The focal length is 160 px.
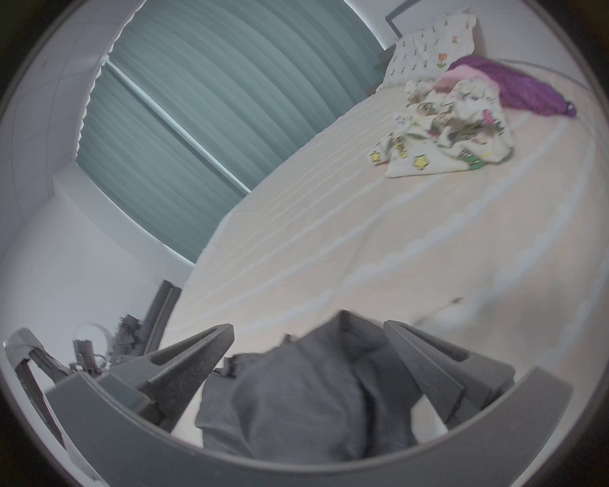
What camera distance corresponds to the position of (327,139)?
701 millimetres

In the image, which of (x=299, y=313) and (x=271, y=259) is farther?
(x=271, y=259)

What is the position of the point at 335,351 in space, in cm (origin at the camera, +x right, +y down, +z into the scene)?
(2.6, 8.9, 12.2)

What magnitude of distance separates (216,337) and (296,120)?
153.1cm

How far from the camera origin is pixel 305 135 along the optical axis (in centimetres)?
125.3

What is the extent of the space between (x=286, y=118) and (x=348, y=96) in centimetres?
55.2

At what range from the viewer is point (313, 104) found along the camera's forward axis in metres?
1.084

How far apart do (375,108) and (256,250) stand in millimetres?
777

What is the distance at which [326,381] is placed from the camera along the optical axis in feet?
0.366

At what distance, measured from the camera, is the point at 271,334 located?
0.712ft

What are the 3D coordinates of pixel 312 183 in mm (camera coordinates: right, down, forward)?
(23, -176, 460)

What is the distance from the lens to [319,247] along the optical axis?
262 mm

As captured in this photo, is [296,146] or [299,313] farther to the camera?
[296,146]

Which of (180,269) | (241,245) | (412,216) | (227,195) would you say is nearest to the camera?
(412,216)

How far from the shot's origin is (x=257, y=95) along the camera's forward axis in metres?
1.008

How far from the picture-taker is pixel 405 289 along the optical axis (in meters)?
0.137

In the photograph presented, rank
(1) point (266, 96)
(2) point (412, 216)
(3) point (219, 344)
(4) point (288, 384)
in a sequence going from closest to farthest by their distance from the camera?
(3) point (219, 344) < (4) point (288, 384) < (2) point (412, 216) < (1) point (266, 96)

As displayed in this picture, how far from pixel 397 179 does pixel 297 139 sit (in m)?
1.331

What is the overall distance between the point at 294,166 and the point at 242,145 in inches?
34.45

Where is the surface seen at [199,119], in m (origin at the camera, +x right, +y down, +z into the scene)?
(-0.904, -1.079, 1.063)

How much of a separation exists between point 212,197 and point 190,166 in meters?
0.390

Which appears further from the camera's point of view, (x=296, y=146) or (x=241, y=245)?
(x=296, y=146)

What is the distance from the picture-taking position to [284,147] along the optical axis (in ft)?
4.327
